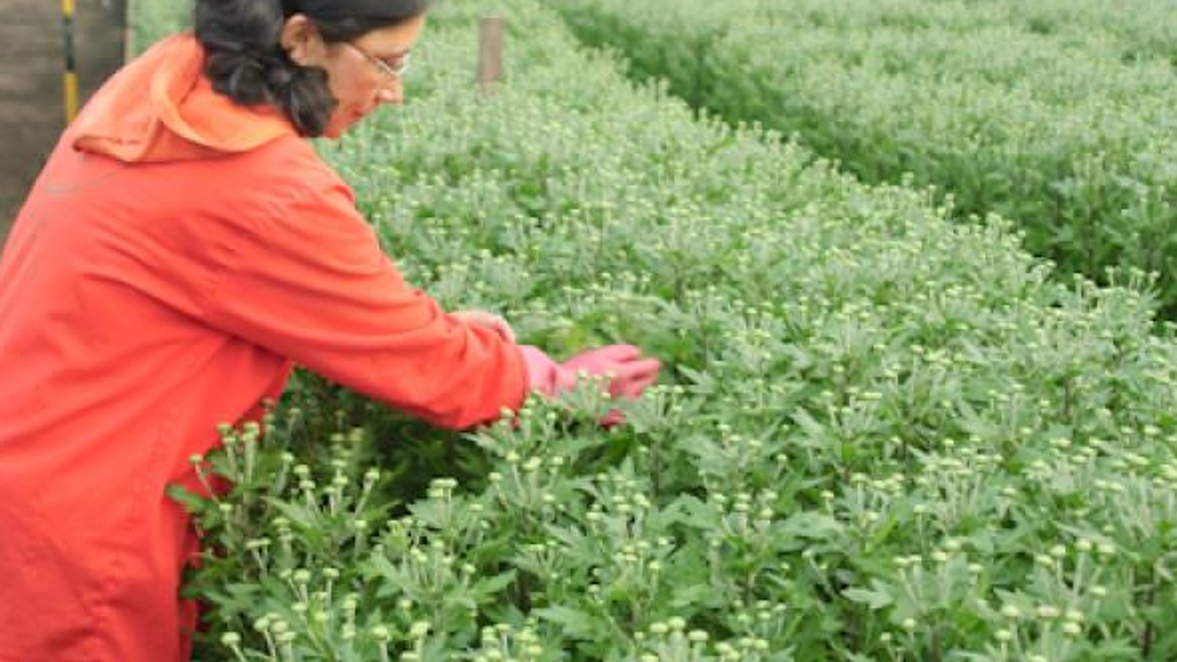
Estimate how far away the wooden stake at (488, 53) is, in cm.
689.8
